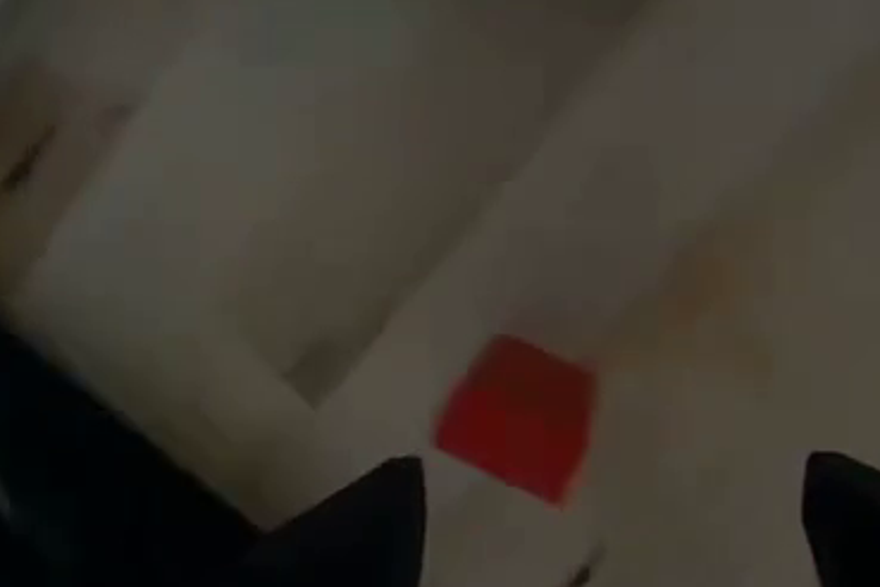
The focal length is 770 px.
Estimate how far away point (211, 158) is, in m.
0.217
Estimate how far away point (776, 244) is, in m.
0.207
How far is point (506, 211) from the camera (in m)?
0.212
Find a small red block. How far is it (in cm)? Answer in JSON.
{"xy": [513, 425], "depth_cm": 17.0}
